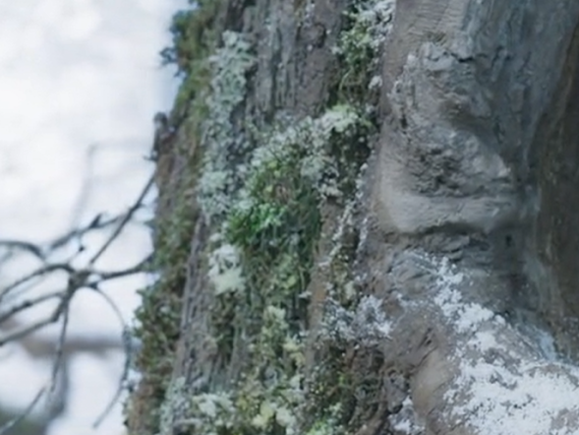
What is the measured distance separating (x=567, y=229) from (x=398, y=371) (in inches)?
33.9

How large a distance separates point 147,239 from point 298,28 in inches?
43.1

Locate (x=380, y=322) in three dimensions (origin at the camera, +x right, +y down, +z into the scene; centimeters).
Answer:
(18, 21, 310)

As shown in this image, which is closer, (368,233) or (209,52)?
(368,233)

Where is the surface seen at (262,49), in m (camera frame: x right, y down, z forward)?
(-0.06, -0.39, 3.56)

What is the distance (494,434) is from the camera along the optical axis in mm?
2788

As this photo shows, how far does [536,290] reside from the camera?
10.8 feet

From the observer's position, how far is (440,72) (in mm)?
3124

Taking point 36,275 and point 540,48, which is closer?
point 540,48

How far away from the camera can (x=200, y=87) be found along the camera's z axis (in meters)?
3.78

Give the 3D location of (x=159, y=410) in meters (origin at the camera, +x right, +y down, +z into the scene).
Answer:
(-0.30, 0.46, 3.68)

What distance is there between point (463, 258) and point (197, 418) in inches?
29.8

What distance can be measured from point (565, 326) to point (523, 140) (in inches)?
17.0

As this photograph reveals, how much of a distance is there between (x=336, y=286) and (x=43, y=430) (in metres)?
2.68

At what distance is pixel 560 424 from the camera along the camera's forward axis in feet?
8.92

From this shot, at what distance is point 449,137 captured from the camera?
3113mm

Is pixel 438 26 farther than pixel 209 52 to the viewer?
No

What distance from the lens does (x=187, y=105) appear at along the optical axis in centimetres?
386

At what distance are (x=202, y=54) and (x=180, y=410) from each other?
886 millimetres

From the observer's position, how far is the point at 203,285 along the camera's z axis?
3.60 meters

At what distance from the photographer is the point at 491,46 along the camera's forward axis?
3.18 m
